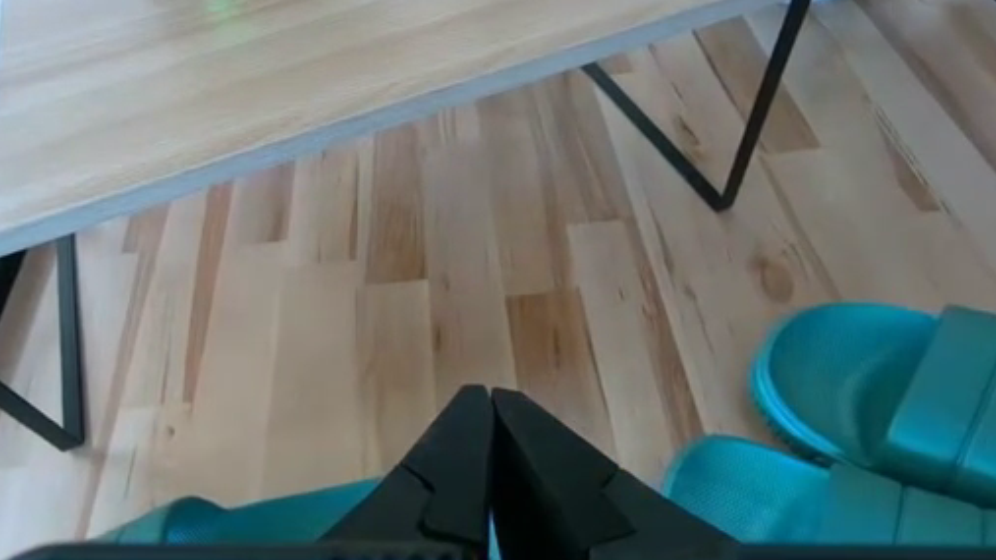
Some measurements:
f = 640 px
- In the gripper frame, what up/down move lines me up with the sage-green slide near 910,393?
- 67 mm down.
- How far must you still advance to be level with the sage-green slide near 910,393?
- 136 mm.
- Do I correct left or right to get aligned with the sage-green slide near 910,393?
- Right.
